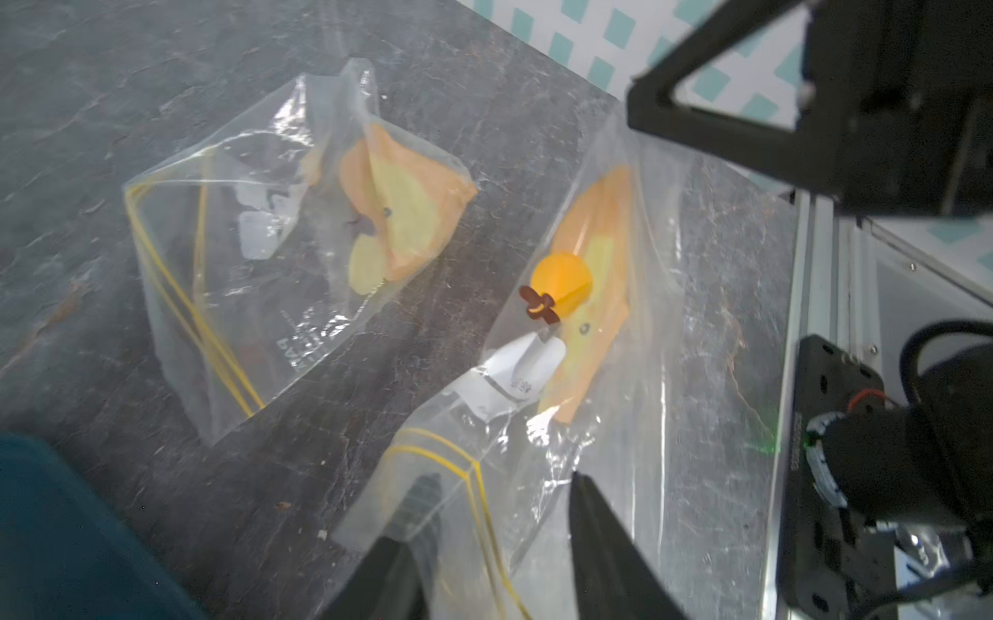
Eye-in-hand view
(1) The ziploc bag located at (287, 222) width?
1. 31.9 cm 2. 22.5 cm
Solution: 2. 22.5 cm
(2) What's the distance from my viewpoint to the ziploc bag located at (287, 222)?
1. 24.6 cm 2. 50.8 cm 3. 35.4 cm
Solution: 1. 24.6 cm
